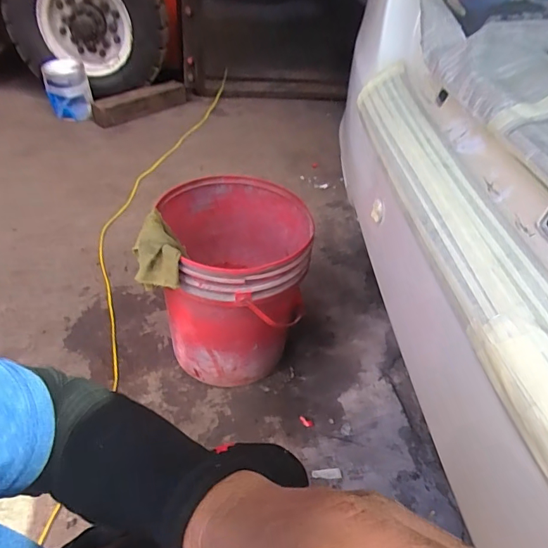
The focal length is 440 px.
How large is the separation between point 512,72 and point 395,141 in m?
0.12

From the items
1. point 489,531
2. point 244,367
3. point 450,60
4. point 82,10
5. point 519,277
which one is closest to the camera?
point 519,277

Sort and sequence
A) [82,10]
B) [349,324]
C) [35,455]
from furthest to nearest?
[82,10] → [349,324] → [35,455]

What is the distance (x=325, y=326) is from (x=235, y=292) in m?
0.47

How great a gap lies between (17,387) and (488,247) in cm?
35.4

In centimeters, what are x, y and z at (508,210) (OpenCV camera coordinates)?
(19.6, -5.2, 38.8)

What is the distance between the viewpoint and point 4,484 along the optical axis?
260 millimetres

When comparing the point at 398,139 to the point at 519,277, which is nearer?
the point at 519,277

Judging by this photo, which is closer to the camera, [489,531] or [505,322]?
[505,322]

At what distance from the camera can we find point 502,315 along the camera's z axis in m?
0.30

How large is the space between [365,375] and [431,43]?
0.73 m

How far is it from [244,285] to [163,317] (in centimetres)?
48.7

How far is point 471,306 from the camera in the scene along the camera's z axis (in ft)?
1.06

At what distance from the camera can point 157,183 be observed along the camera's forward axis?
67.22 inches

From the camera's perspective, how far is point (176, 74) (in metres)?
2.27

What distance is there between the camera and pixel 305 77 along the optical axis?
9.041 feet

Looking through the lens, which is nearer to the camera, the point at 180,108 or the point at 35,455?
the point at 35,455

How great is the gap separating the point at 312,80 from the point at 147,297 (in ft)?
6.49

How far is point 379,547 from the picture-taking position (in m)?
0.15

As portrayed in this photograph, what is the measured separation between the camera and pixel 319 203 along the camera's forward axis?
5.504ft

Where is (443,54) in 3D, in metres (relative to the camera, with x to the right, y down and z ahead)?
(0.182, -0.235, 0.514)

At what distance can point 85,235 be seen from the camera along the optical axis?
4.558ft

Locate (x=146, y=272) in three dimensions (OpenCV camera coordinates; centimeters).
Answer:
(-23.1, 0.0, 78.9)
